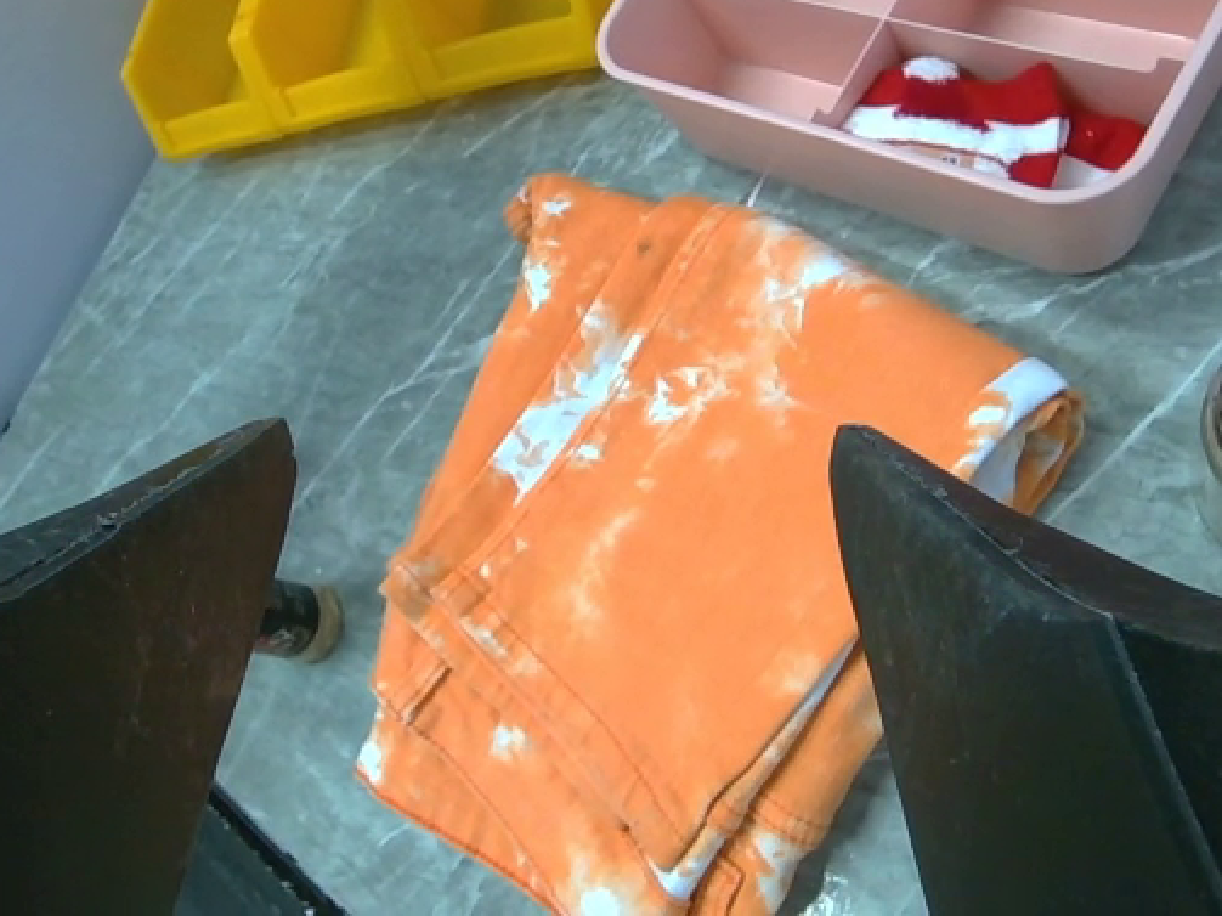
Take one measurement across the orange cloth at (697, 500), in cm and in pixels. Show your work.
Real span: about 28.0 cm
Endpoints: (498, 868), (832, 253)
Apparent span = sqrt((832 - 498)^2 + (868 - 253)^2) = 700 px
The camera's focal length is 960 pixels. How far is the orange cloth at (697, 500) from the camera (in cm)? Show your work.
Distance = focal length * real span / apparent span = 960 * 28.0 / 700 = 38.4 cm
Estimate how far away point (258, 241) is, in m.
0.640
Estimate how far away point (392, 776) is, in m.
0.404
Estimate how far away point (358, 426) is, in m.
0.533
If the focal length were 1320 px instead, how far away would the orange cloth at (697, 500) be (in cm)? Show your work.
Distance = focal length * real span / apparent span = 1320 * 28.0 / 700 = 52.8 cm
